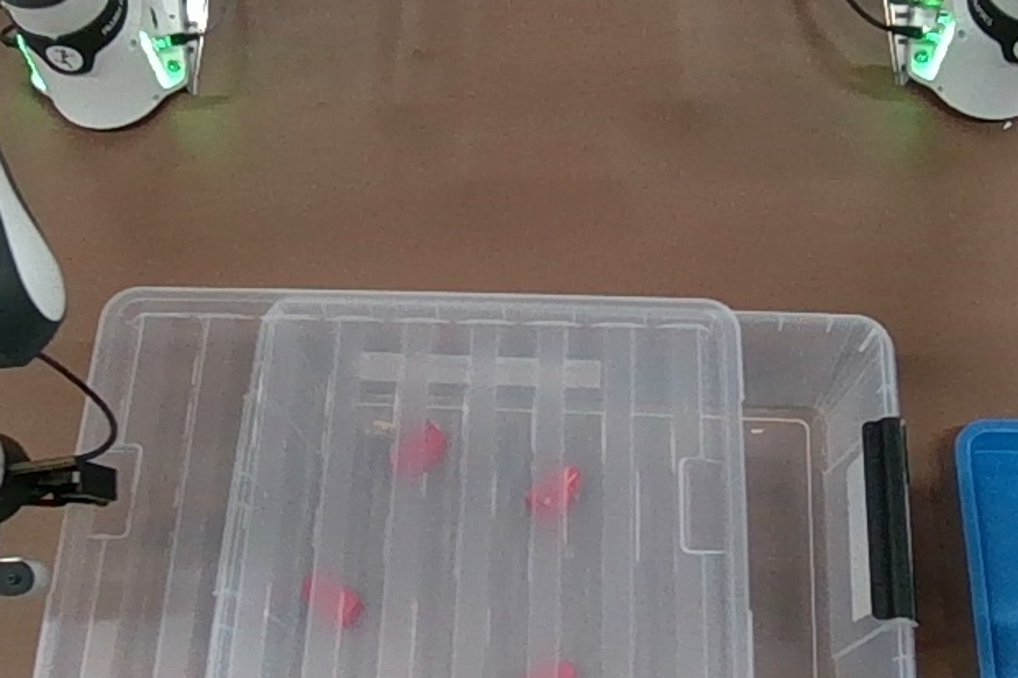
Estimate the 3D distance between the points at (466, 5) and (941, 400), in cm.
75.2
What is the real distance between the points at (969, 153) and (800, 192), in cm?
20.6
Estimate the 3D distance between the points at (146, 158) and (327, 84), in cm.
23.4
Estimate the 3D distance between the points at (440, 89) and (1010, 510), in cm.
80.9
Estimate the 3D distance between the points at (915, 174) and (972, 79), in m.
0.123
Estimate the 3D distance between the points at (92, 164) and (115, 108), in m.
0.071
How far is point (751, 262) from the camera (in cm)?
122.5
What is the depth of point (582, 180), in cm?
125.3
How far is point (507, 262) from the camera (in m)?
1.232
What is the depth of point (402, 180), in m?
1.277
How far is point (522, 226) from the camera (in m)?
1.247
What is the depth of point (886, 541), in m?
0.919
